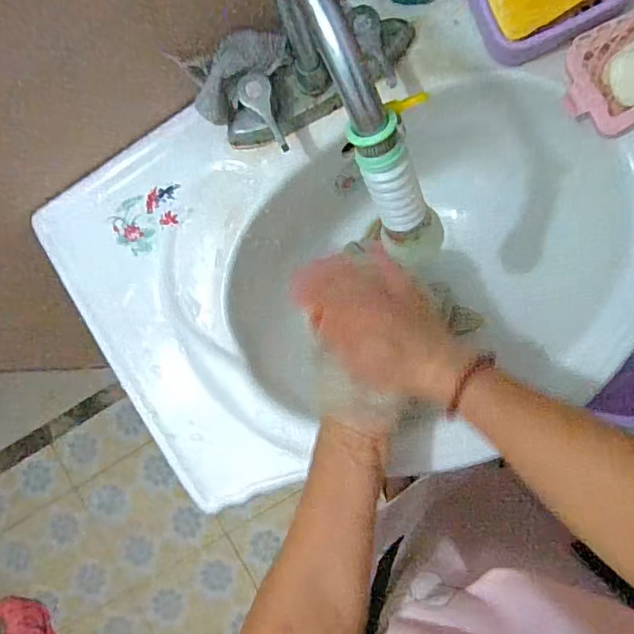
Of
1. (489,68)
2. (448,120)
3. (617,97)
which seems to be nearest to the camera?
(617,97)

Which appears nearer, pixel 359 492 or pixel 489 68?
pixel 359 492

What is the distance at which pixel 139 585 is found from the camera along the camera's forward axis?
1.287m

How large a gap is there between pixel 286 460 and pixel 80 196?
1.021ft

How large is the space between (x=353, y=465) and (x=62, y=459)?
1.203 meters

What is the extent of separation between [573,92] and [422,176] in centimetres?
18.2

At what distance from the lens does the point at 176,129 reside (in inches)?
19.32

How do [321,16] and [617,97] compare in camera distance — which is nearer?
[321,16]

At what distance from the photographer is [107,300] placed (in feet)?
1.641

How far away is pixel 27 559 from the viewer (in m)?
1.315

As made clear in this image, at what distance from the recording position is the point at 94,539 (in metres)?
1.327

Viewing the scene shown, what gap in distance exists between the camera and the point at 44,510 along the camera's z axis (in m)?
1.333

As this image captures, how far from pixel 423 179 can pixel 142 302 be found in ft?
1.079

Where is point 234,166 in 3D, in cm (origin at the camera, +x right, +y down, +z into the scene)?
(-7.3, -13.6, 48.1)

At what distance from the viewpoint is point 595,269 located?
1.529 feet

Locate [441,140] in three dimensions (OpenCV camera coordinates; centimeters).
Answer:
(13.6, -18.9, 55.4)

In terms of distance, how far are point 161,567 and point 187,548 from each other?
86 mm

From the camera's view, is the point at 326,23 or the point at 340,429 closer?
the point at 326,23

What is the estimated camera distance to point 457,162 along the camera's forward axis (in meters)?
0.558

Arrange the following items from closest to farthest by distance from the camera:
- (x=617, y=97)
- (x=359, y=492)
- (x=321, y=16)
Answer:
(x=321, y=16) → (x=359, y=492) → (x=617, y=97)

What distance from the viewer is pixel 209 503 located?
476 mm

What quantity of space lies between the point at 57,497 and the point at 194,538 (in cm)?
37.4

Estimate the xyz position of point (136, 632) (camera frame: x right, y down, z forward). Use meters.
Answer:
(-0.440, 0.779, 1.260)
